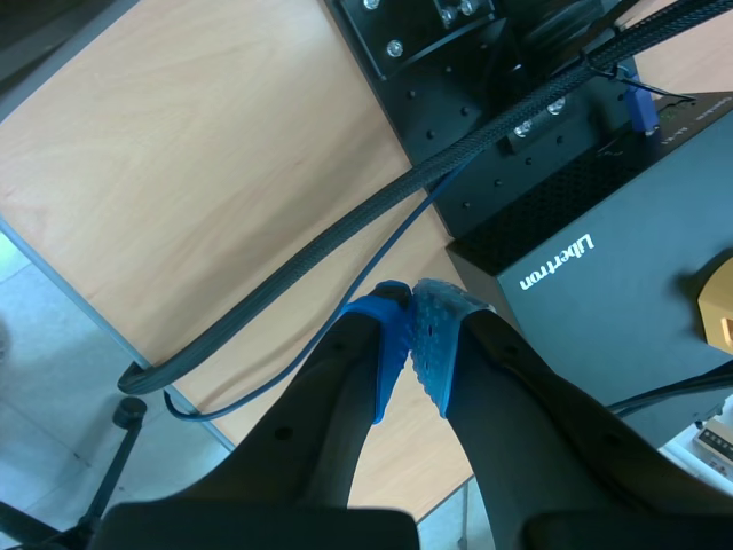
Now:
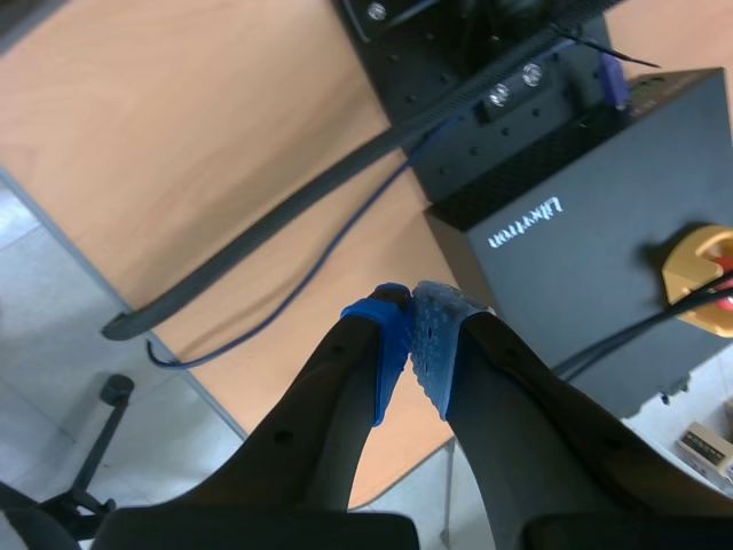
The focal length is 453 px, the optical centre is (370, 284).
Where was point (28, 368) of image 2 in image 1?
[39, 394]
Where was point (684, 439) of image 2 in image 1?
[701, 436]
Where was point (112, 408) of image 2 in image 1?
[126, 431]
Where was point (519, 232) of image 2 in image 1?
[550, 272]
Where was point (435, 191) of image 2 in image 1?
[457, 226]
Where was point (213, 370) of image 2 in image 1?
[233, 419]
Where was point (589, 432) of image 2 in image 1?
on the gripper
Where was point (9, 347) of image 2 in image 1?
[20, 375]
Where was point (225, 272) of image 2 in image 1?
[244, 324]
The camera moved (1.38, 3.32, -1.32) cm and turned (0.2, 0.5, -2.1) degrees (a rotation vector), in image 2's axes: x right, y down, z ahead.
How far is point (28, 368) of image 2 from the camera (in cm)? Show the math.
In image 1: (39, 394)
Lens distortion: small
Without the rotation = (39, 394) rotated by (-0.2, -0.5, 2.1) degrees = (29, 384)
Shift in y = 384 − 368 = 16 px
Pixels from centre = 384 − 284 = 100 px
Depth = (focal length × move down − pixels from centre × move ahead) ÷ shift = (453 × 3.32 − 100 × (-1.32)) ÷ 16 = (1503.96 − (-132)) ÷ 16 = 1635.96 ÷ 16 = 102.2 cm
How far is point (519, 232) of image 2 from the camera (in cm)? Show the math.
In image 1: (550, 272)
Lens distortion: small
Without the rotation = (550, 272) rotated by (-0.2, -0.5, 2.1) degrees = (546, 280)
Shift in y = 280 − 232 = 48 px
Pixels from centre = 280 − 284 = -4 px
Depth = (focal length × move down − pixels from centre × move ahead) ÷ shift = (453 × 3.32 − (-4) × (-1.32)) ÷ 48 = (1503.96 − 5.28) ÷ 48 = 1498.68 ÷ 48 = 31.2 cm
